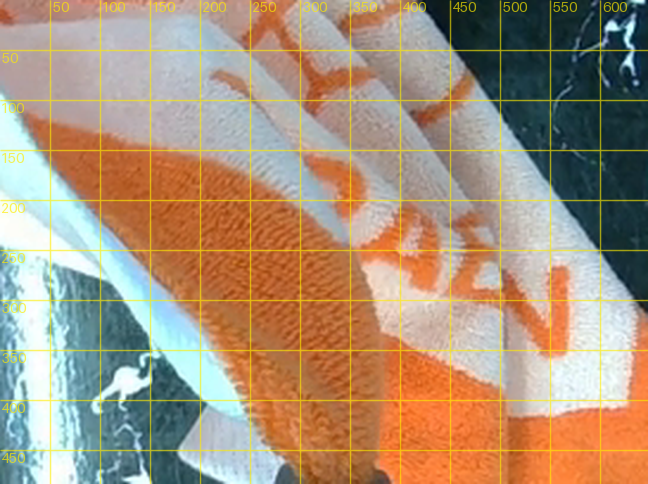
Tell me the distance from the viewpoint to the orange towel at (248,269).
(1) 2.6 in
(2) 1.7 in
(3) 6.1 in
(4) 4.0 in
3

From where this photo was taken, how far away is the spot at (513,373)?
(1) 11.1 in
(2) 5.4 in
1

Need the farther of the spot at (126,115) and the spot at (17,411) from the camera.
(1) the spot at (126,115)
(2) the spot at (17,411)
2

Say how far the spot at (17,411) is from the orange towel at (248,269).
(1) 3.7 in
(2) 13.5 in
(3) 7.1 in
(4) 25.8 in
3

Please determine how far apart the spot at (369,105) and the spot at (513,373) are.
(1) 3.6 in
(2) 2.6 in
1

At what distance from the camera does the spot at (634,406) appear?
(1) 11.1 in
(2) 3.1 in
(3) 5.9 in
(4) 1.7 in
1

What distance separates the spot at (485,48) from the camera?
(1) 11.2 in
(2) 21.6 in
1

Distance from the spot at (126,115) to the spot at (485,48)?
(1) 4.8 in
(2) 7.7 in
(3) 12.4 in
1

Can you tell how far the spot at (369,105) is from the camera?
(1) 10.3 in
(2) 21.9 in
1

